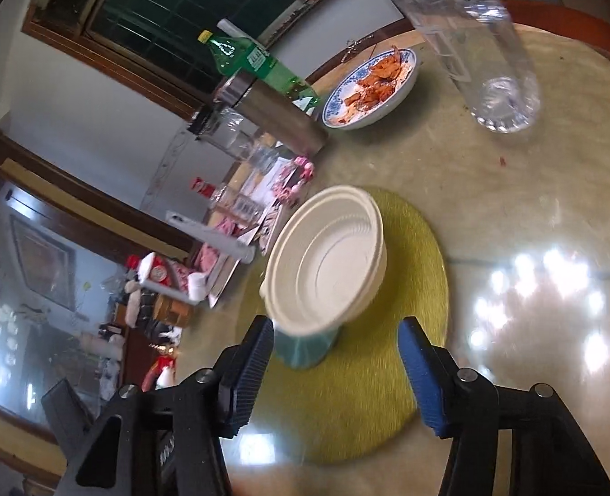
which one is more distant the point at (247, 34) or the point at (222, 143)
The point at (247, 34) is the farther one.

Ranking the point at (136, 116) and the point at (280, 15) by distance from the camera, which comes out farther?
The point at (136, 116) is more distant.

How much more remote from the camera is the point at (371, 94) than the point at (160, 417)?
Something like 28.5 cm.

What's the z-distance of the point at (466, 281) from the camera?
Its depth is about 20.4 cm.

